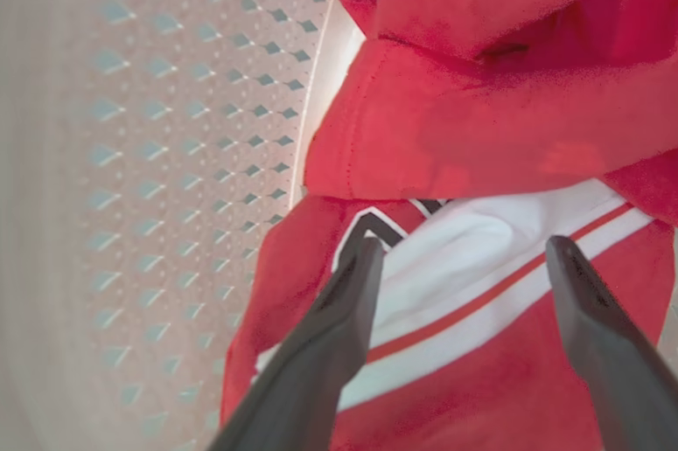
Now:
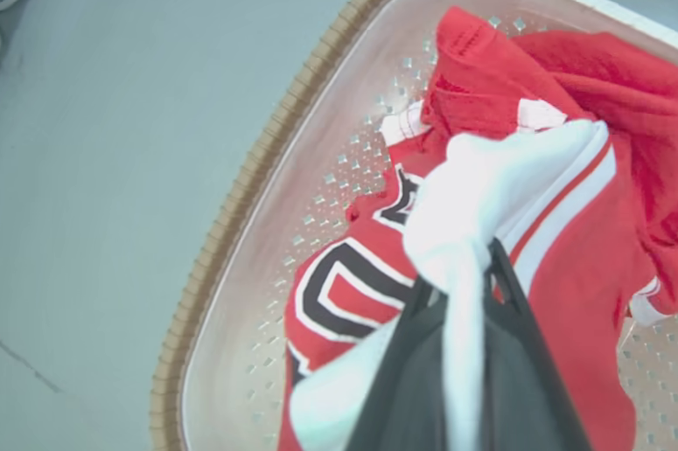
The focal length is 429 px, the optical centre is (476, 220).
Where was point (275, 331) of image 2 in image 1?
[129, 281]
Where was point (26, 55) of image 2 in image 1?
out of view
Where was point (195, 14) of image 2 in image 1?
out of view
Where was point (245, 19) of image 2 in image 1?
out of view
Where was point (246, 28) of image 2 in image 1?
out of view
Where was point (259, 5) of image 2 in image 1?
out of view
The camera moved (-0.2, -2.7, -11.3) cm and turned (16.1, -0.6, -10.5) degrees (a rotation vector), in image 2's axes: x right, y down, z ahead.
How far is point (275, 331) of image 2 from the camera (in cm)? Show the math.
In image 1: (129, 281)
Lens distortion: too large to triangulate
Depth ≈ 24.4 cm
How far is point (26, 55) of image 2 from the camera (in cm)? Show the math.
In image 1: out of view, so can't triangulate
Depth ≈ 39.2 cm
